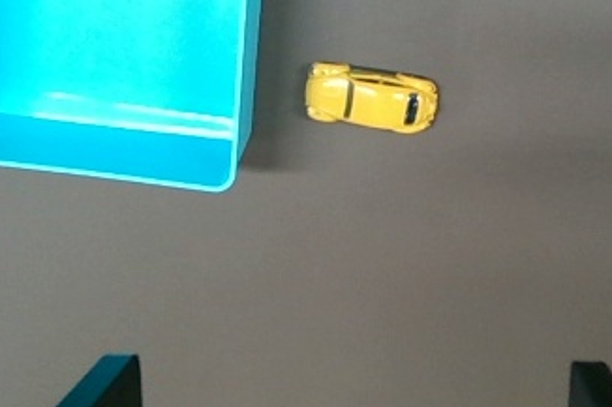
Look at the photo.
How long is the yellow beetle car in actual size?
Estimated 10.3 centimetres.

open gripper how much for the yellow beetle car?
Best guess: 4.4 centimetres.

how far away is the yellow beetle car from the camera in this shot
Estimated at 56.9 centimetres.

